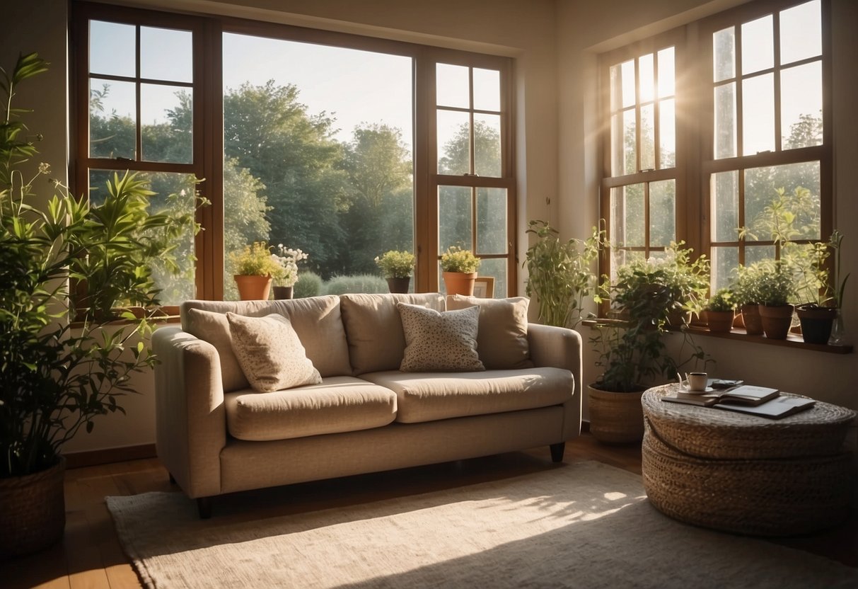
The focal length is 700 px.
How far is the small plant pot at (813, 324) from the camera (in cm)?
344.1
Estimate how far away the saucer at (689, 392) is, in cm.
318.2
